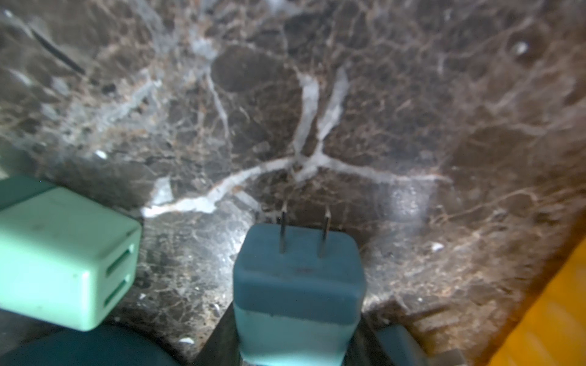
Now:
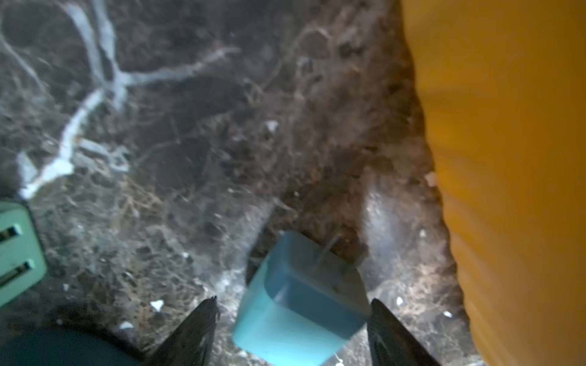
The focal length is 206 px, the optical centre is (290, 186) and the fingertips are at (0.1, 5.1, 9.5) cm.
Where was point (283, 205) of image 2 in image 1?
[402, 303]
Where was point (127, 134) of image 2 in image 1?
[292, 203]
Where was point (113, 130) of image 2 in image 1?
[281, 195]
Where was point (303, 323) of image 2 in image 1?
out of view
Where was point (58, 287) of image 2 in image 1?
[134, 294]
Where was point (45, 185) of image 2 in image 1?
[174, 213]
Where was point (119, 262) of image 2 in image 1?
[213, 295]
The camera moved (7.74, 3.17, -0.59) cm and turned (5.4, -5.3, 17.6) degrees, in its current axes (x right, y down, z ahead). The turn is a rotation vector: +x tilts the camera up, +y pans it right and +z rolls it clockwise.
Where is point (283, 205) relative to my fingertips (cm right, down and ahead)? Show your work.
Same point in image 1: (402, 303)
Lens distortion: small
Corrected for the turn = (402, 303) rotated by (-5.4, 5.3, -17.6) degrees = (473, 290)
Disparity in x = 473 - 283 = 190 px
Pixels from centre = 473 - 290 = 183 px
Depth = (focal length * move right - pixels from centre * move ahead) / disparity = (206 * 7.74 - 183 * (-0.59)) / 190 = (1594.44 - (-107.97)) / 190 = 1702.41 / 190 = 9.0 cm
Right of the camera = (x - centre x) * depth / focal length = (283 - 290) * 9.0 / 206 = -0.3 cm
Down from the camera = (y - centre y) * depth / focal length = (205 - 186) * 9.0 / 206 = 0.8 cm
Offset = (right, down, depth) - fingertips = (-0.3, 0.8, 9.0) - (0.1, 5.1, 9.5) = (-0.4, -4.3, -0.5) cm
Is that point where the fingertips would close? no
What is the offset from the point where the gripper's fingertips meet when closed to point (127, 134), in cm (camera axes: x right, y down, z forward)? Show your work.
Same point in image 1: (292, 203)
Lens distortion: small
Corrected for the turn = (292, 203) rotated by (-5.4, 5.3, -17.6) degrees = (319, 218)
Disparity in x = 319 - 127 = 192 px
Pixels from centre = 319 - 290 = 29 px
Depth = (focal length * move right - pixels from centre * move ahead) / disparity = (206 * 7.74 - 29 * (-0.59)) / 192 = (1594.44 - (-17.11)) / 192 = 1611.55 / 192 = 8.4 cm
Right of the camera = (x - centre x) * depth / focal length = (127 - 290) * 8.4 / 206 = -6.6 cm
Down from the camera = (y - centre y) * depth / focal length = (134 - 186) * 8.4 / 206 = -2.1 cm
Offset = (right, down, depth) - fingertips = (-6.6, -2.1, 8.4) - (0.1, 5.1, 9.5) = (-6.7, -7.2, -1.1) cm
Is that point where the fingertips would close? no
